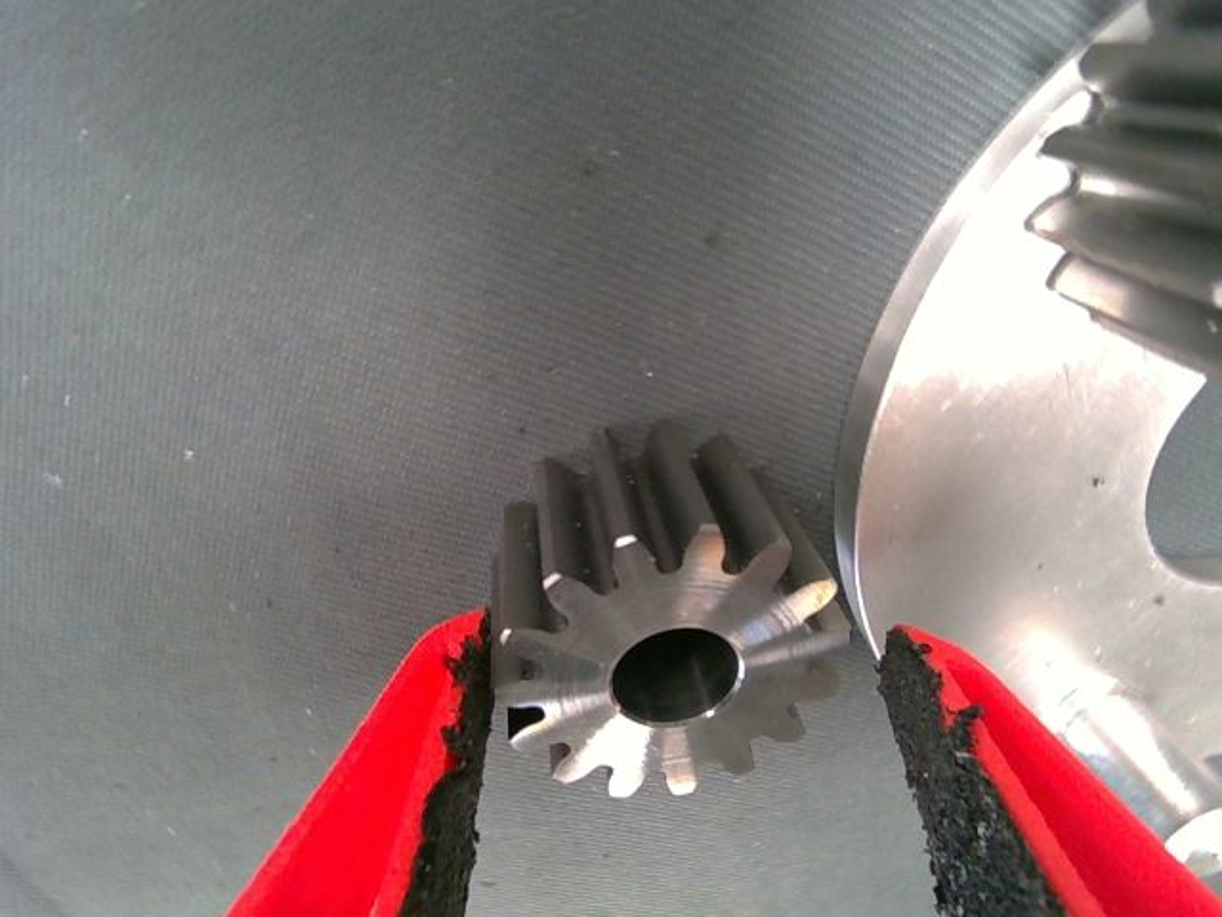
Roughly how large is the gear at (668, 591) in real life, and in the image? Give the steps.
True size ≈ 4.7 cm
Edges: (663, 424), (676, 793)
Apparent size = √((676 - 663)² + (793 - 424)²) = 369 px
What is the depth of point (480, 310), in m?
0.087
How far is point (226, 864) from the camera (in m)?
0.129
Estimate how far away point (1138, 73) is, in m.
0.072
